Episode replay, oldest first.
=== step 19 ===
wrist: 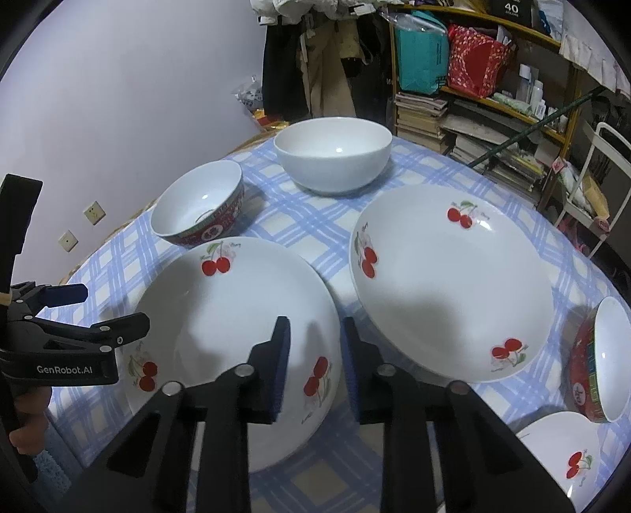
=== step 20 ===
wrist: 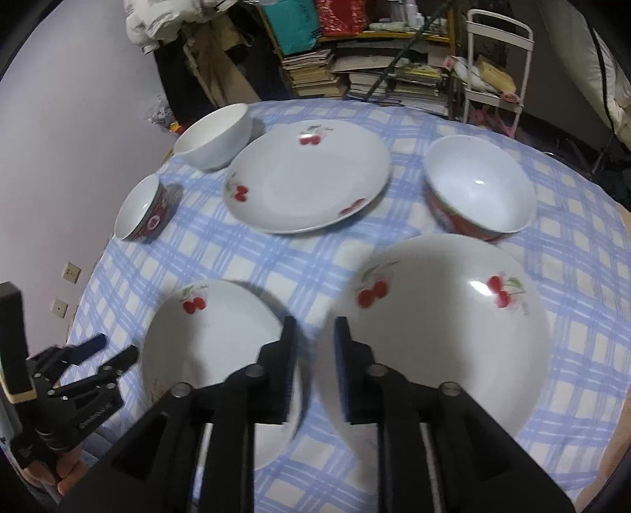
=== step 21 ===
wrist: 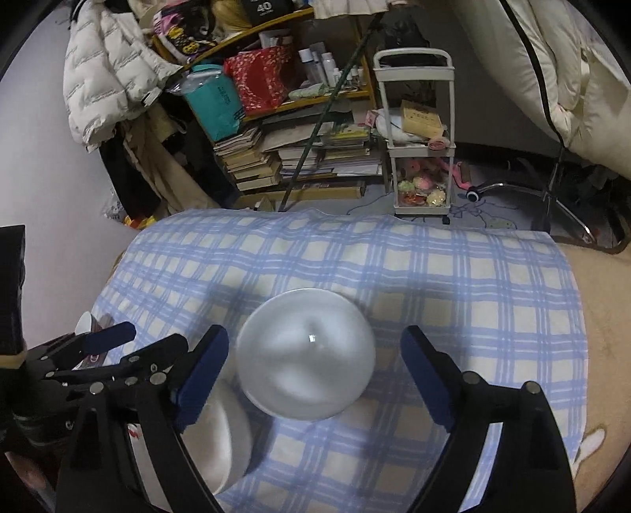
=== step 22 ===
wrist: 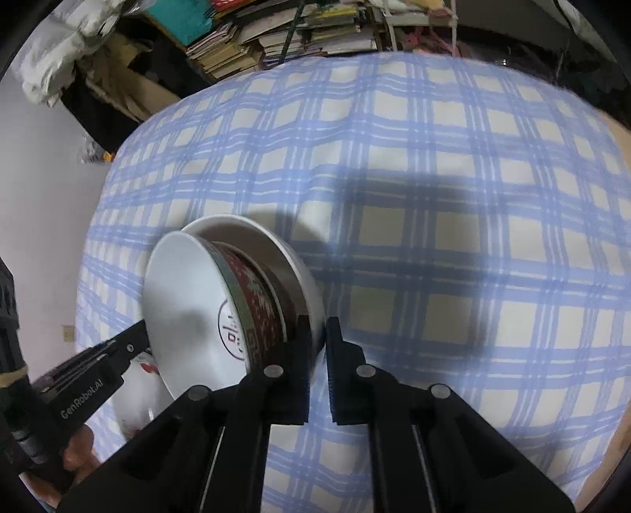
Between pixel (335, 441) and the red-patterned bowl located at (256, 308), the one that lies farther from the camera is pixel (335, 441).
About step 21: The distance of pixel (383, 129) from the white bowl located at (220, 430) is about 72.8 centimetres.
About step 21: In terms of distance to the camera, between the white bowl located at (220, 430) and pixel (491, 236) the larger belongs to pixel (491, 236).
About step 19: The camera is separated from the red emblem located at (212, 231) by 20.9 centimetres.
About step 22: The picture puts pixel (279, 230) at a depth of 17.3 centimetres.
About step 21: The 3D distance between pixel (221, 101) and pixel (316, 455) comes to 96.3 centimetres.
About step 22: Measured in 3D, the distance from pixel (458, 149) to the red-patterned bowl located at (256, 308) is 17.0 centimetres.
